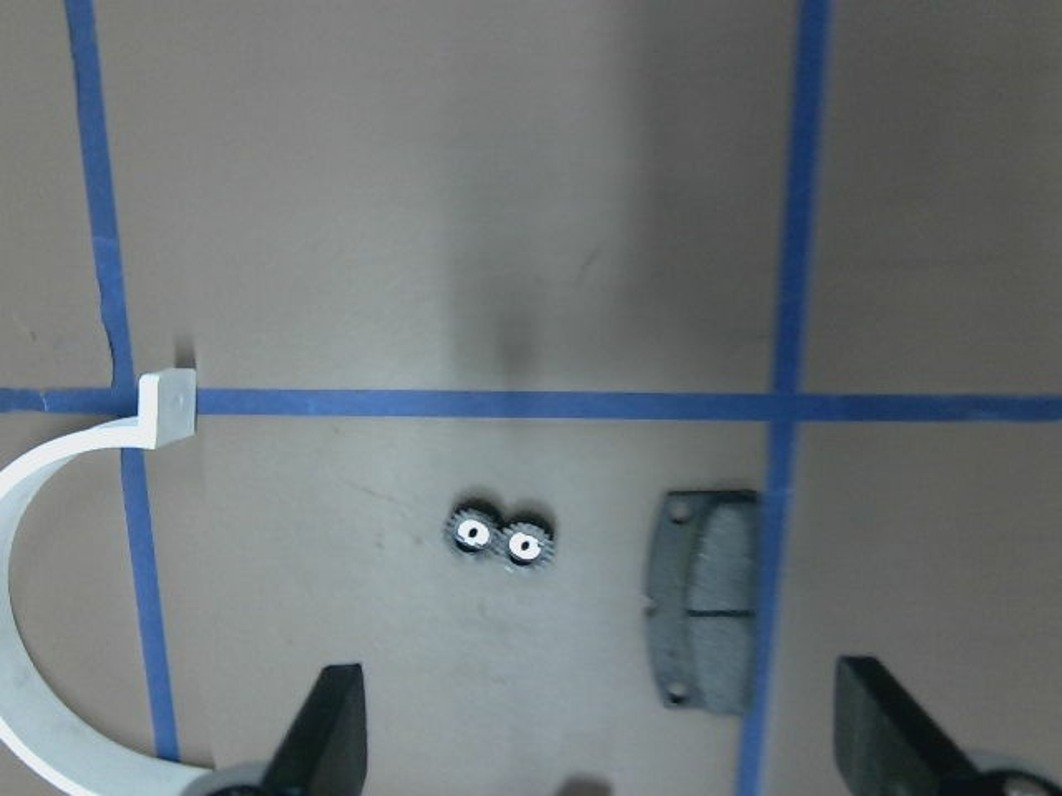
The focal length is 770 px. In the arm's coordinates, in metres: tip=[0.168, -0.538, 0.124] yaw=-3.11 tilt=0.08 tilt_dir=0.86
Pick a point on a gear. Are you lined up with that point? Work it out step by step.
Gear: at (525, 539)
Spot straight below the gripper: (590, 495)
Error right in the image ≈ -0.025 m
Error up in the image ≈ -0.016 m
Image right, in the arm's axes = (cos(yaw), sin(yaw)) = (cos(-3.11), sin(-3.11)) = (-1.000, -0.032)
Image up, in the arm's axes = (-sin(yaw), cos(yaw)) = (0.032, -1.000)
Move = error right * image right + error up * image up = -0.025 * (-1.000, -0.032) + (-0.016) * (0.032, -1.000) = (0.024, 0.017) m
Goal = tip + move = (0.168, -0.538) + (0.024, 0.017) = (0.192, -0.521) m
Length of the move = sqrt(0.024^2 + 0.017^2) = 0.029 m
Lined up (within 0.02 m)? 0.029 >= 0.02, so no
